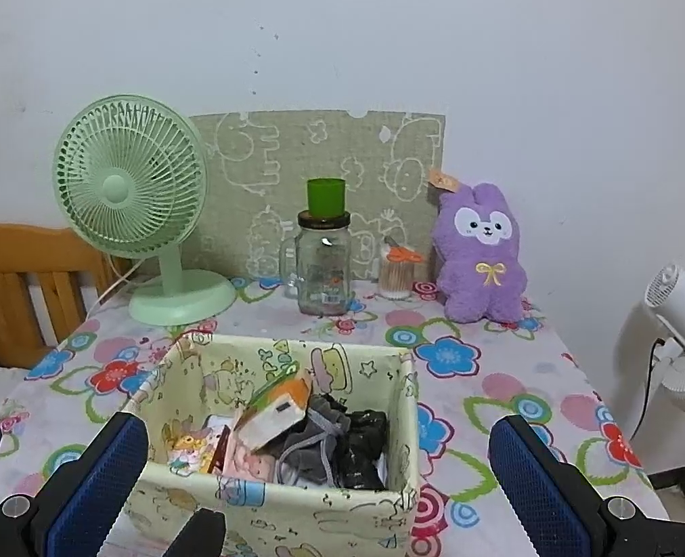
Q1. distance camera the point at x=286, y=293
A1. 26.2 inches

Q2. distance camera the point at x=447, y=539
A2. 10.2 inches

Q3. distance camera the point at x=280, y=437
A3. 11.2 inches

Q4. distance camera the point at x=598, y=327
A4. 29.3 inches

